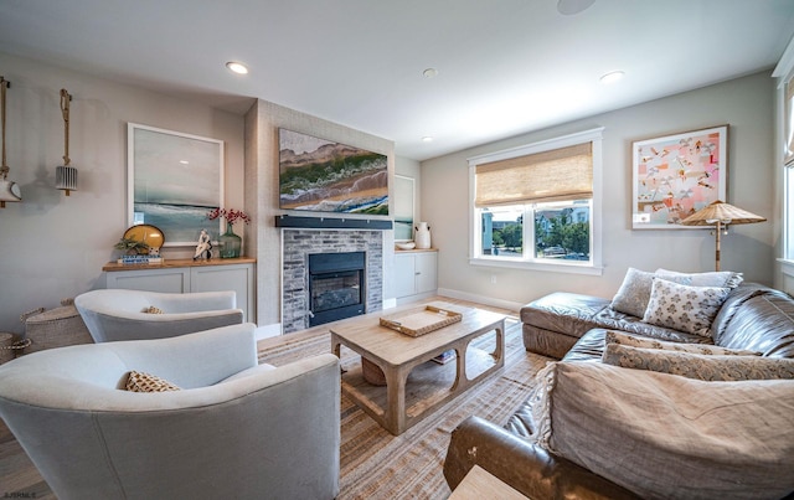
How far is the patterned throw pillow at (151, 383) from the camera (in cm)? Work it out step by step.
Edge pixels: (125, 378), (180, 390)
True size ≈ 19.0 cm
Size in pixels = √((180 - 125)² + (390 - 378)²) = 56 px
Focal length ≈ 270 px
Distance = focal length × true size / size in pixels = 270 × 19.0 / 56 = 91.6 cm
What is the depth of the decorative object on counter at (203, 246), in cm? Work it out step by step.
Edge pixels: (205, 229), (197, 260)
True size ≈ 33.8 cm
Size in pixels = √((205 - 197)² + (260 - 229)²) = 32 px
Distance = focal length × true size / size in pixels = 270 × 33.8 / 32 = 285.2 cm
